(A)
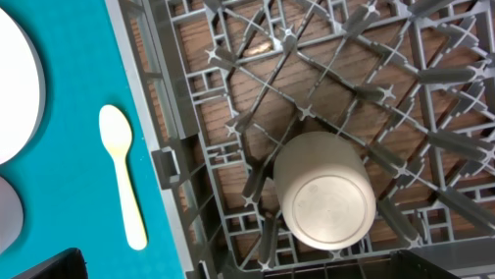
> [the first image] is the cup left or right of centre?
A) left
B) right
B
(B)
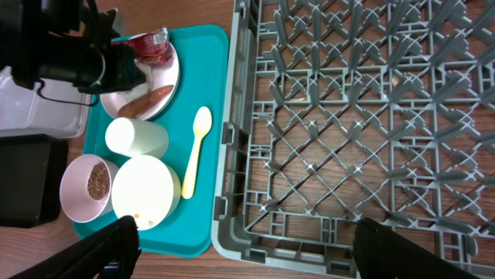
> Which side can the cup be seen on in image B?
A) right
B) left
B
